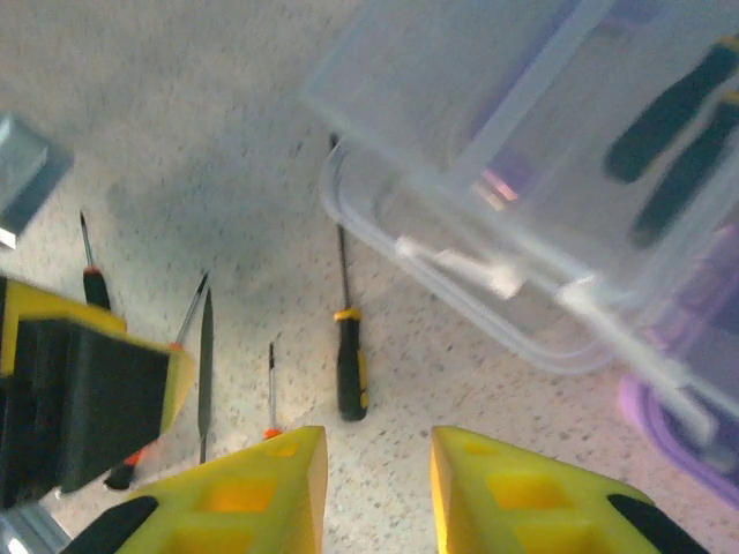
Roughly how far is the spot at pixel 708,454 from the yellow-and-black screwdriver at 350,364 in the actual scene? Answer in meters. Reply in plain English.
=> In the real scene, the spot at pixel 708,454 and the yellow-and-black screwdriver at 350,364 are separated by 0.158 m, point to point.
ok so the spot at pixel 269,260 and the yellow-and-black screwdriver at 350,364, which one is further away from the camera in this shot
Reply in plain English.
=> For the spot at pixel 269,260 versus the yellow-and-black screwdriver at 350,364, the deeper object is the spot at pixel 269,260.
Need to know the nearer one: the spot at pixel 56,222 or the spot at pixel 708,454. Reply in plain English.
=> Looking at the spot at pixel 56,222 and the spot at pixel 708,454, what sits nearer the lens is the spot at pixel 708,454.
From the camera's point of view, which is nearer: the spot at pixel 22,320 or the spot at pixel 610,287? Reply in plain English.
=> Of the spot at pixel 22,320 and the spot at pixel 610,287, the shallower in depth is the spot at pixel 610,287.
Distance from the spot at pixel 39,410 to the spot at pixel 610,287? Answer in meters. Reply in plain English.
=> The spot at pixel 610,287 and the spot at pixel 39,410 sit about 0.179 m from each other.
Estimate how far from the lens the spot at pixel 532,388 is. Answer in meters. Reply in plain English.
=> The spot at pixel 532,388 has a depth from the camera of 0.234 m.
Quick sanity check: the spot at pixel 39,410 more than 0.093 m out from the camera? Write 1 for yes and 0 for no.
=> 1
